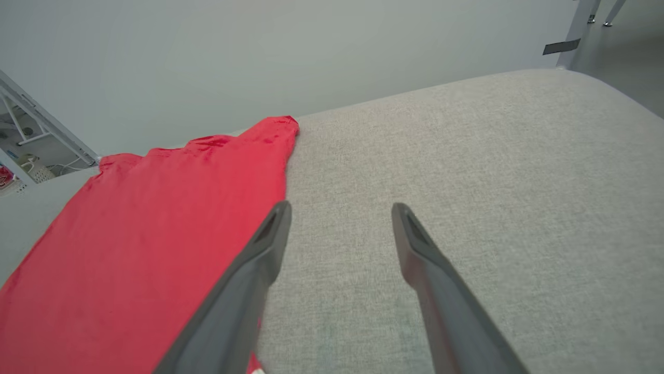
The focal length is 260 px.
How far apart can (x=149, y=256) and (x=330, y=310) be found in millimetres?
186

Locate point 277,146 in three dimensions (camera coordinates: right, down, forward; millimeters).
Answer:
(-63, -46, 303)

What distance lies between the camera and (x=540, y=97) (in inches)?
11.27

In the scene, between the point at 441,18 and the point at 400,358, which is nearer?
the point at 400,358

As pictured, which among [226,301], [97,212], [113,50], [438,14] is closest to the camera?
[226,301]

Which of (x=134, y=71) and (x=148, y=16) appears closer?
(x=148, y=16)

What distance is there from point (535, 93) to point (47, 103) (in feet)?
3.284

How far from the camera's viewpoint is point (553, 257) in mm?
169

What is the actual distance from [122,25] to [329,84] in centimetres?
41.6

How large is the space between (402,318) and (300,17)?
0.501 m

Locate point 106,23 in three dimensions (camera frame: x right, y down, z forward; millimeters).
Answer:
(-429, -311, 462)

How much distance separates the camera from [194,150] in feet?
1.160

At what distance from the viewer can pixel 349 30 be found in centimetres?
47.4

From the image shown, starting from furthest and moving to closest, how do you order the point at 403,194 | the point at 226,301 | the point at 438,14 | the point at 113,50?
the point at 113,50, the point at 438,14, the point at 403,194, the point at 226,301

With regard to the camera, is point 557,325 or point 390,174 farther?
point 390,174

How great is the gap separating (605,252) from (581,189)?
2.23 inches

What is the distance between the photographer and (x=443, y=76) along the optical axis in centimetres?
53.6

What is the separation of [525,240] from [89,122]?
0.919 metres

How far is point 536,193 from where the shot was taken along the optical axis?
0.664 ft

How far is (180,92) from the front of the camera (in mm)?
574

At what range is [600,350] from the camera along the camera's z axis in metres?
0.132

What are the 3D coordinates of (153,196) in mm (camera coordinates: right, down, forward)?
(-215, 13, 305)

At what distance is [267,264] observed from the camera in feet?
0.265
